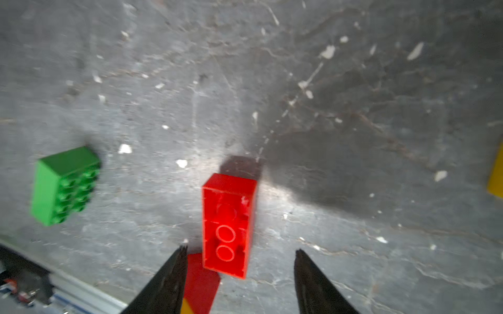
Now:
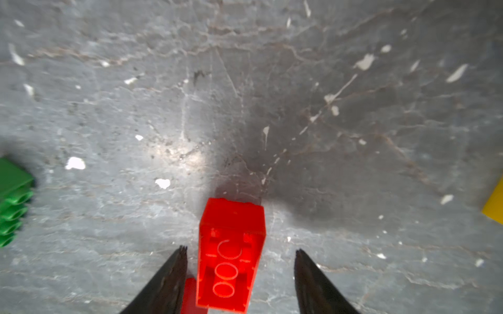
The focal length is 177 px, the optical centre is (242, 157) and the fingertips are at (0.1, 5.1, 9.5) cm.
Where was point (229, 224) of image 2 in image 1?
[225, 189]
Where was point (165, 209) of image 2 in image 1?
[183, 186]
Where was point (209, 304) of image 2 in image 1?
[214, 267]
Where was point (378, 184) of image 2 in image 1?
[362, 161]
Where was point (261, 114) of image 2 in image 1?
[250, 102]
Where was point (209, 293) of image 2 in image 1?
[214, 256]
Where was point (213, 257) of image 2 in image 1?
[214, 219]
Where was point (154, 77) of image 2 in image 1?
[174, 82]
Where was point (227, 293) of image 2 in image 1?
[228, 257]
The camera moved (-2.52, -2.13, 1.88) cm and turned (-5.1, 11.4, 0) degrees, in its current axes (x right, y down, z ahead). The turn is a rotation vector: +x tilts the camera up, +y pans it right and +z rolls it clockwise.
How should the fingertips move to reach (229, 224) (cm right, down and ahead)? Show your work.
Same point in image 1: (225, 189)
Lens distortion: small
With the camera's turn undone = (225, 189) rotated by (5.1, -11.4, 0) degrees = (189, 174)
Disparity in y = 174 - 224 = -50 px
Pixels from centre = 174 - 157 = 17 px
Depth = (focal length · move down - pixels from centre · move ahead) / disparity = (177 · (-2.13) - 17 · 1.88) / (-50) = (-377.01 - 31.96) / (-50) = -408.97 / (-50) = 8.2 cm
Right of the camera ≈ -0.6 cm
Down from the camera ≈ 2.9 cm
Offset = (right, down, depth) - fingertips = (-0.6, 2.9, 8.2) - (0.1, 5.1, 9.5) = (-0.7, -2.2, -1.3) cm
If I closed now, would that point be between the fingertips? no
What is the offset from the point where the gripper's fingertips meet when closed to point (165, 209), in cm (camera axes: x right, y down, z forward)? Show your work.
Same point in image 1: (183, 186)
Lens distortion: small
With the camera's turn undone = (183, 186) rotated by (5.1, -11.4, 0) degrees = (141, 172)
Disparity in y = 172 - 209 = -37 px
Pixels from centre = 172 - 157 = 15 px
Depth = (focal length · move down - pixels from centre · move ahead) / disparity = (177 · (-2.13) - 15 · 1.88) / (-37) = (-377.01 - 28.2) / (-37) = -405.21 / (-37) = 11.0 cm
Right of the camera ≈ -4.7 cm
Down from the camera ≈ 3.0 cm
Offset = (right, down, depth) - fingertips = (-4.7, 3.0, 11.0) - (0.1, 5.1, 9.5) = (-4.8, -2.1, 1.5) cm
If I closed now, would that point be between the fingertips? no
